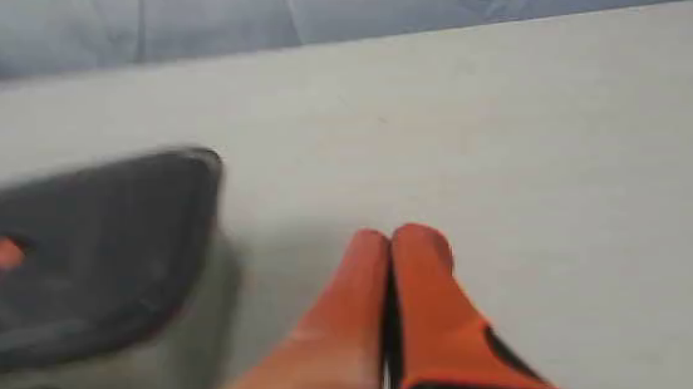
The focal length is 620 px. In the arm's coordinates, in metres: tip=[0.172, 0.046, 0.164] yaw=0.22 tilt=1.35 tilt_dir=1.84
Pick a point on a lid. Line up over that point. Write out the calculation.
Lid: at (98, 250)
Where the gripper would land: below the picture
Offset right in the picture ~ -0.186 m
Offset up in the picture ~ 0.155 m
Picture right, in the arm's axes = (cos(yaw), sin(yaw)) = (cos(0.22), sin(0.22)) = (0.976, 0.218)
Picture up, in the arm's axes = (-sin(yaw), cos(yaw)) = (-0.218, 0.976)
Move = offset right * picture right + offset up * picture up = -0.186 * (0.976, 0.218) + 0.155 * (-0.218, 0.976) = (-0.215, 0.111) m
Goal = tip + move = (0.172, 0.046) + (-0.215, 0.111) = (-0.043, 0.157) m
Distance to move = sqrt((-0.215)**2 + 0.111**2) = 0.242 m
Lined up to begin with (within 0.02 m)? 0.242 >= 0.02, so no
